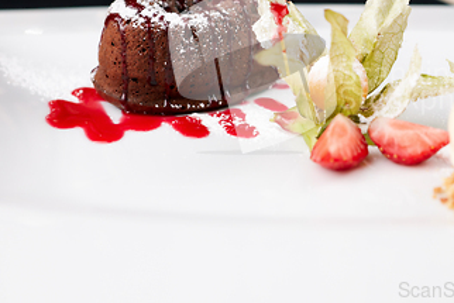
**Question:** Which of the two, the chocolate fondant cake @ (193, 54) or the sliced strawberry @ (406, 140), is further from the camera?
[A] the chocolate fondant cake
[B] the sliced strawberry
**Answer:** [A] the chocolate fondant cake

